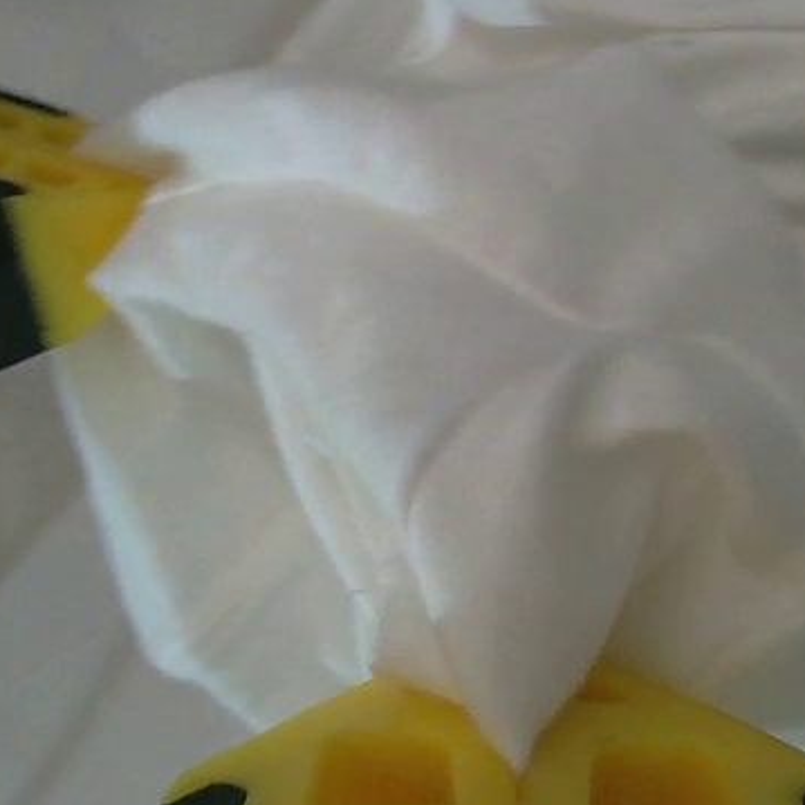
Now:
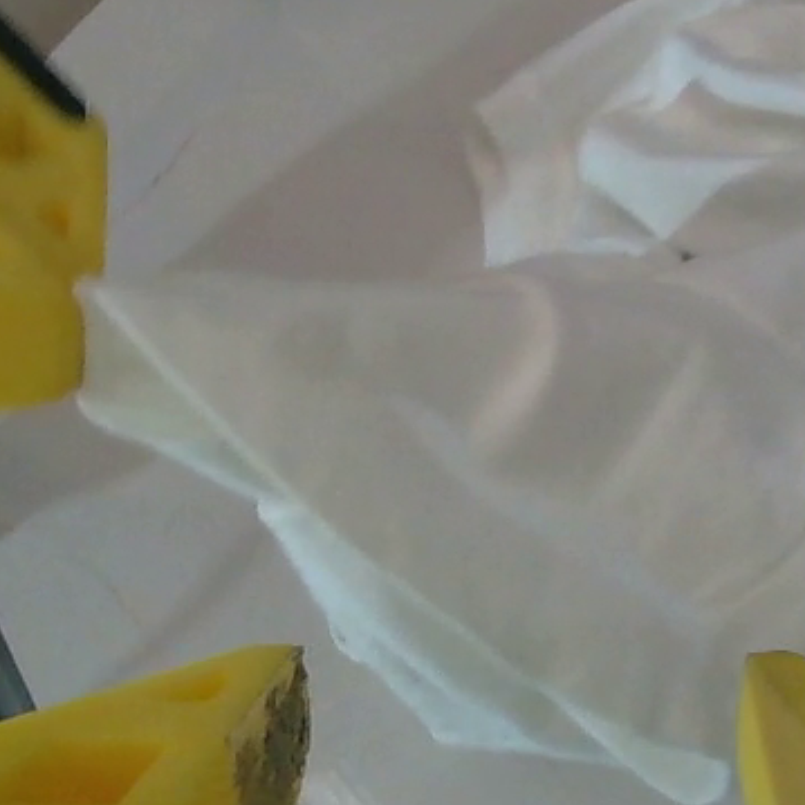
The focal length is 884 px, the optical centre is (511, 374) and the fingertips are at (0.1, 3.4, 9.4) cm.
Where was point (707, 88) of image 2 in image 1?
[476, 18]
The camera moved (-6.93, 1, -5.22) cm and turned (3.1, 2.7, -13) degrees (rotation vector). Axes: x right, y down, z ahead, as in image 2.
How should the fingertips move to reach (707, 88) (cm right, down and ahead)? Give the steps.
Match in image 1: (476, 18)
Lens distortion: small
With the camera's turn undone = (476, 18) rotated by (-3.1, -2.7, 13) degrees = (510, 68)
Parallax in x = 510 - 707 = -197 px
Pixels from centre = 510 - 511 = -1 px
Depth = (focal length * move right - pixels from centre * move ahead) / parallax = (884 * (-6.93) - (-1) * (-5.22)) / (-197) = (-6126.12 - 5.22) / (-197) = -6131.34 / (-197) = 31.1 cm
Right of the camera = (x - centre x) * depth / focal length = (707 - 511) * 31.1 / 884 = 6.9 cm
Down from the camera = (y - centre y) * depth / focal length = (88 - 374) * 31.1 / 884 = -10.1 cm
From the fingertips = (right, down, depth) - fingertips = (6.9, -10.1, 31.1) - (0.1, 3.4, 9.4) = (6.8, -13.5, 21.7) cm
Would closing now pinch that exact spot? no
